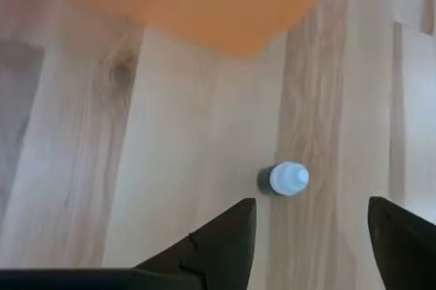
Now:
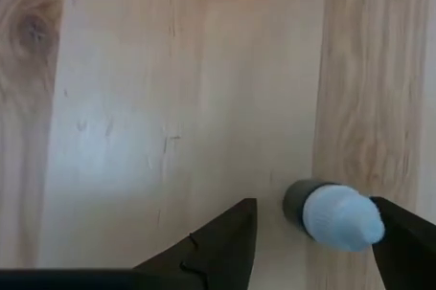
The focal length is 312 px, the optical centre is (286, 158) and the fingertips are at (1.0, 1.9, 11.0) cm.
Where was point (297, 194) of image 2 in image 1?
[265, 171]
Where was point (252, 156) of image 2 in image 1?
[239, 153]
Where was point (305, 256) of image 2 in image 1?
[269, 207]
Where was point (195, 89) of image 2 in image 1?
[208, 112]
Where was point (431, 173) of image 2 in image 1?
[346, 167]
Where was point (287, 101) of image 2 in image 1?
[261, 122]
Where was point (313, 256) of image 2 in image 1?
[274, 208]
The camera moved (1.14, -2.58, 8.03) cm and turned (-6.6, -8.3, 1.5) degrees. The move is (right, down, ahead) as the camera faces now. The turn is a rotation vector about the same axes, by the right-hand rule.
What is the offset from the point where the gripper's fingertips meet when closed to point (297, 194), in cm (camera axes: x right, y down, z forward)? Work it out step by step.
Same point in image 1: (265, 171)
Lens distortion: small
Corrected for the turn = (265, 171) rotated by (6.6, 8.3, -1.5) degrees = (310, 135)
Disparity in y = 135 - 194 = -59 px
Pixels from centre = 135 - 158 = -23 px
Depth = (focal length * move down - pixels from centre * move ahead) / disparity = (312 * (-2.58) - (-23) * 8.03) / (-59) = (-804.96 - (-184.69)) / (-59) = -620.27 / (-59) = 10.5 cm
Right of the camera = (x - centre x) * depth / focal length = (297 - 286) * 10.5 / 312 = 0.4 cm
Down from the camera = (y - centre y) * depth / focal length = (194 - 158) * 10.5 / 312 = 1.2 cm
Offset = (right, down, depth) - fingertips = (0.4, 1.2, 10.5) - (1.0, 1.9, 11.0) = (-0.6, -0.7, -0.5) cm
Would the fingertips close on that exact spot? yes
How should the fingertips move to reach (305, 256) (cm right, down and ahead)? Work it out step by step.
Same point in image 1: (269, 207)
Lens distortion: small
Corrected for the turn = (269, 207) rotated by (6.6, 8.3, -1.5) degrees = (315, 171)
Disparity in y = 171 - 256 = -85 px
Pixels from centre = 171 - 158 = 13 px
Depth = (focal length * move down - pixels from centre * move ahead) / disparity = (312 * (-2.58) - 13 * 8.03) / (-85) = (-804.96 - 104.39) / (-85) = -909.35 / (-85) = 10.7 cm
Right of the camera = (x - centre x) * depth / focal length = (305 - 286) * 10.7 / 312 = 0.7 cm
Down from the camera = (y - centre y) * depth / focal length = (256 - 158) * 10.7 / 312 = 3.4 cm
Offset = (right, down, depth) - fingertips = (0.7, 3.4, 10.7) - (1.0, 1.9, 11.0) = (-0.3, 1.5, -0.3) cm
Would the fingertips close on that exact spot? maybe
